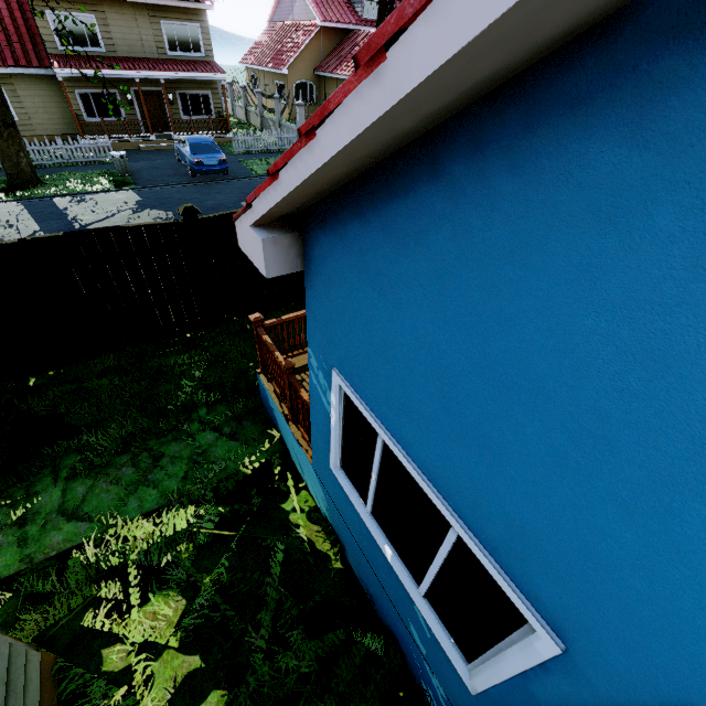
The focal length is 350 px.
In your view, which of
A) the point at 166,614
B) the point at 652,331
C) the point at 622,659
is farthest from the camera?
the point at 166,614

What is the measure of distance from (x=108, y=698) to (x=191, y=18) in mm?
27593

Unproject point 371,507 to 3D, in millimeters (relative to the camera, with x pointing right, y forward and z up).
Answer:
(161, 3123, -1371)

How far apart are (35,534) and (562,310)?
612 cm

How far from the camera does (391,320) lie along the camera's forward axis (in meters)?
1.89

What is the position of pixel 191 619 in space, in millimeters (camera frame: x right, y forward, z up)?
(-1802, 3936, -2970)

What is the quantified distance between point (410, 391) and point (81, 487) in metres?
5.28

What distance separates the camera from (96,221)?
40.6ft

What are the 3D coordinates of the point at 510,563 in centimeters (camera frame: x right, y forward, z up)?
(74, 166, -99)

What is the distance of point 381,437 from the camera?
2467 millimetres

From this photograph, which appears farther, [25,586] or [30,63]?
[30,63]

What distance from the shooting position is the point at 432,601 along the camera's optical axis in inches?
103

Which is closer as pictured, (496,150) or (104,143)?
(496,150)

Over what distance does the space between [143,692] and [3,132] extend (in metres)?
18.5

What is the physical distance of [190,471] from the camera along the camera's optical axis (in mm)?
5121

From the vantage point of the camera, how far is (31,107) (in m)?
18.7

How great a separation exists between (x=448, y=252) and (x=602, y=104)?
2.05ft

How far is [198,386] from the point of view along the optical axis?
636 cm

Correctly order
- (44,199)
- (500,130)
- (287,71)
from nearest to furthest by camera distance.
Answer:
1. (500,130)
2. (44,199)
3. (287,71)

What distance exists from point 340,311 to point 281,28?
4070cm

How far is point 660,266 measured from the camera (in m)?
0.83

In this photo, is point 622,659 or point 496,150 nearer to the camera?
point 496,150

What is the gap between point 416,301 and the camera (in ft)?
5.41
